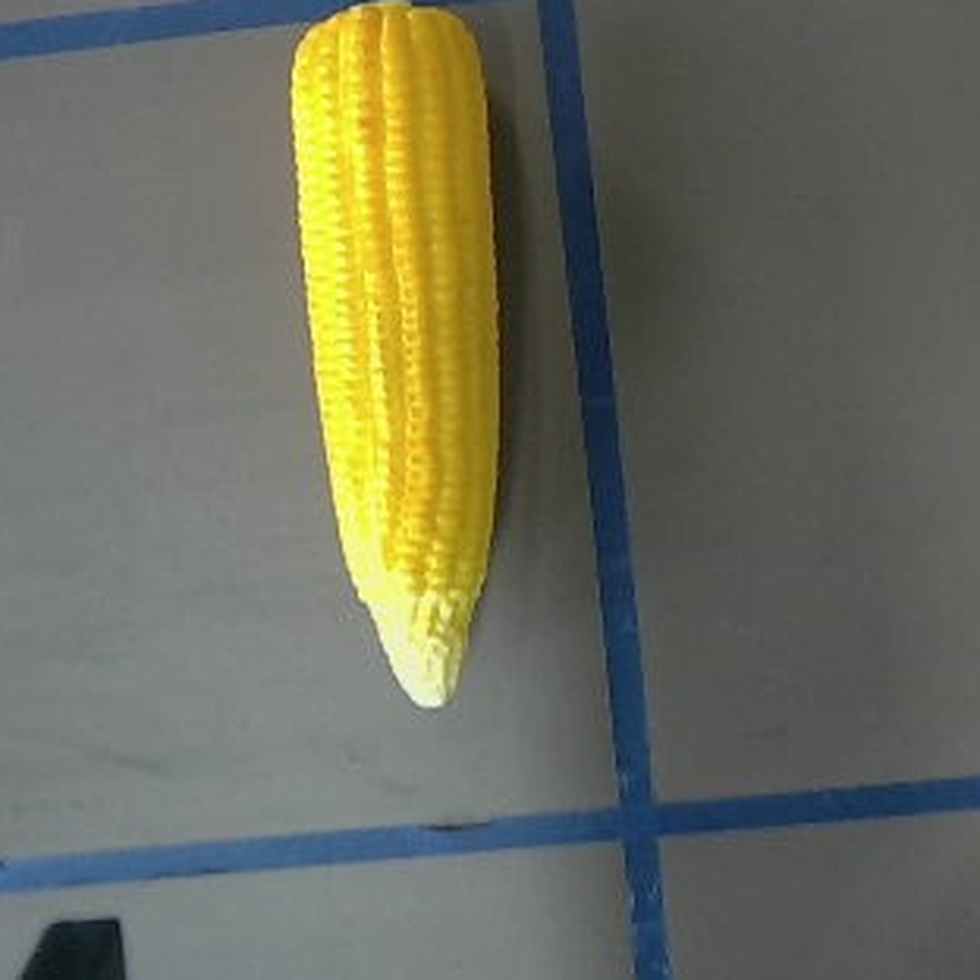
Need depth of the corn from the camera. Report lengths in cm.

About 36.1 centimeters

Quick check: width of the corn (cm)?

About 4.6 centimeters

Give an estimate of the overall length of the corn. Report lengths in cm.

About 18.4 centimeters

